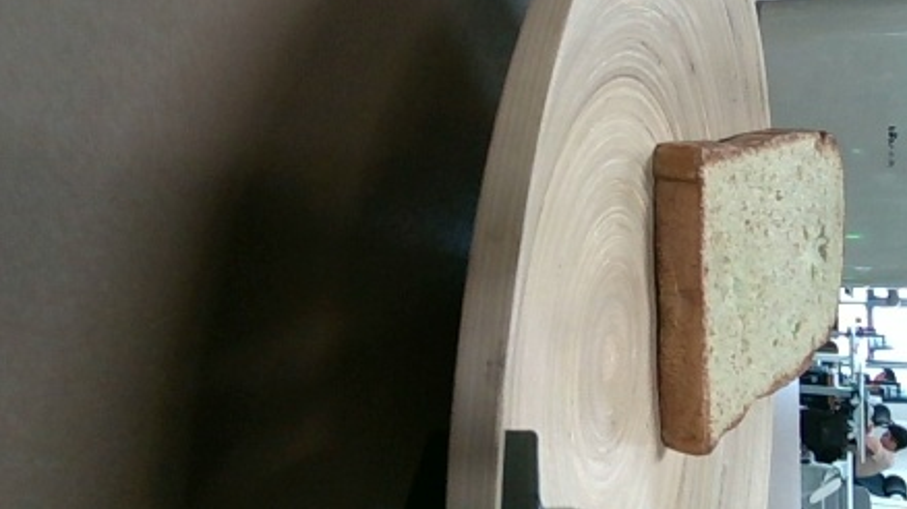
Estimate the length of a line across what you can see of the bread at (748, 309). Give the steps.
True size ≈ 11.0 cm
Opposite edges: (748, 133), (748, 410)
Size in pixels = 410 − 133 = 277 px
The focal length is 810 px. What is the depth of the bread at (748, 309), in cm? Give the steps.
Distance from the camera = focal length × true size ÷ size in pixels = 810 × 11.0 ÷ 277 = 32.2 cm
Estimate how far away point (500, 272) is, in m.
0.121
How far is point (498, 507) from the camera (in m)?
0.111
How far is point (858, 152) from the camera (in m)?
0.602
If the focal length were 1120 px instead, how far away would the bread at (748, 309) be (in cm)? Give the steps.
Distance from the camera = focal length × true size ÷ size in pixels = 1120 × 11.0 ÷ 277 = 44.5 cm
